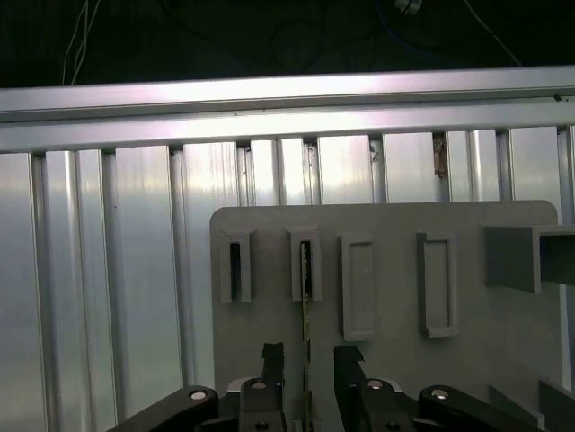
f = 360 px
From where this photo was taken, how far away is the point at (148, 228)? I need it in cm. Number only.
Answer: 20.9
Verify: the point at (22, 251) has smaller depth from the camera than the point at (26, 21).
Answer: yes
What's the depth to the grey fixture plate @ (503, 342)? I need it in cm. Number only.
Answer: 20.9
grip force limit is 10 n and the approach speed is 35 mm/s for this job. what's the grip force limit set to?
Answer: the grip force limit is 10 n.
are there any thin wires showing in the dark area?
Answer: yes, a few thin wires show against the dark background.
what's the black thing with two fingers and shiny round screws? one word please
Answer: gripper
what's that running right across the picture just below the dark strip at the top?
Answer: it's a shiny metal rail.
Find the depth of the point at (18, 346). I need it in cm. Number only.
Answer: 20.4
